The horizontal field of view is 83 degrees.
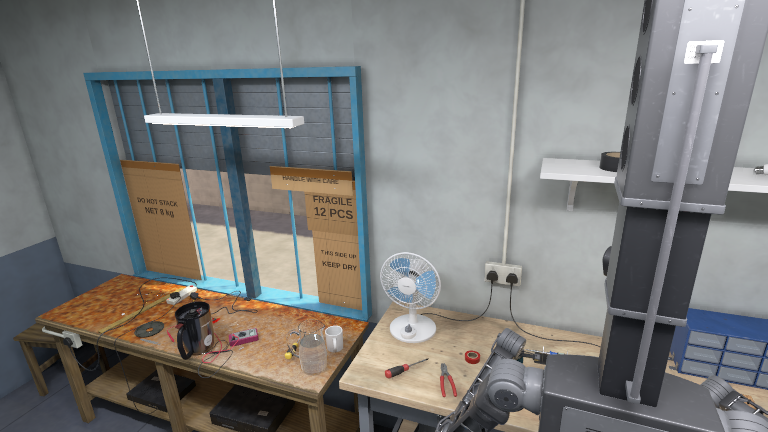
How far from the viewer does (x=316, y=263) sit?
2.32 metres

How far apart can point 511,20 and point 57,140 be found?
276.4 cm

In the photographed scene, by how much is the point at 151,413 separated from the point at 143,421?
291 millimetres

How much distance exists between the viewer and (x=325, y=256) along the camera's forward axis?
228.0 cm

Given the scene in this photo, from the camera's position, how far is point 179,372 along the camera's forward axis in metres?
2.74

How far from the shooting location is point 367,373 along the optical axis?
1709mm

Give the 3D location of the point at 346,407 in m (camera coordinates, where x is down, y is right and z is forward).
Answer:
(1.143, -0.224, 2.598)

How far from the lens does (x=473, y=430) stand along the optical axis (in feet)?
3.95

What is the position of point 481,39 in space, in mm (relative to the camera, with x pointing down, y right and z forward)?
(-674, 373, 1663)

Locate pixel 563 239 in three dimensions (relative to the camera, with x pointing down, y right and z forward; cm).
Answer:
(9.7, 74.5, 180.6)

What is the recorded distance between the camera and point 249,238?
7.733 ft

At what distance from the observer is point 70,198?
287.2 centimetres

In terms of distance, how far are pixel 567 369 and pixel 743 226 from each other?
1.07 m

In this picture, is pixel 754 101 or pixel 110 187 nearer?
pixel 754 101

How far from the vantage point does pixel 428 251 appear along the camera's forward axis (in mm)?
2051

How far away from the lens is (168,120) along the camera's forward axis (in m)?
1.73

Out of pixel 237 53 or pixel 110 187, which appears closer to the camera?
pixel 237 53

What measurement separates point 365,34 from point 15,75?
2.34m

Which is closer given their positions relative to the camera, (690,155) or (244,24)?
(690,155)

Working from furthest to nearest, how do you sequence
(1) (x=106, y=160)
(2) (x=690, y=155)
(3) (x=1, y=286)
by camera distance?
(3) (x=1, y=286)
(1) (x=106, y=160)
(2) (x=690, y=155)

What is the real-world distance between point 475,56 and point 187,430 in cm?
236.9

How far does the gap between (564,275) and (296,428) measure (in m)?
1.57

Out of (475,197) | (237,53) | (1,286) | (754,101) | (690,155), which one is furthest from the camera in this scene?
(1,286)
